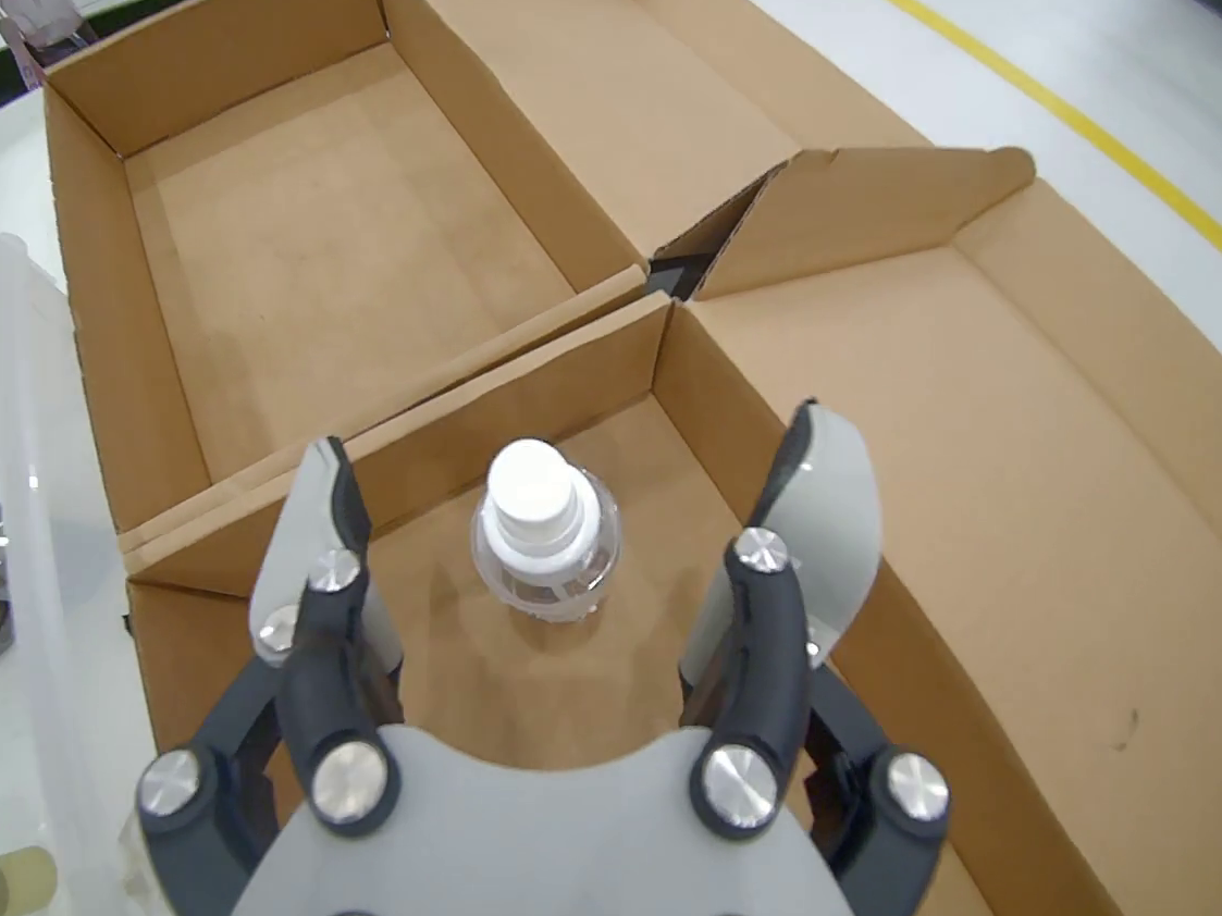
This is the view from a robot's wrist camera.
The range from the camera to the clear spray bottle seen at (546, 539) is 10.2 cm.
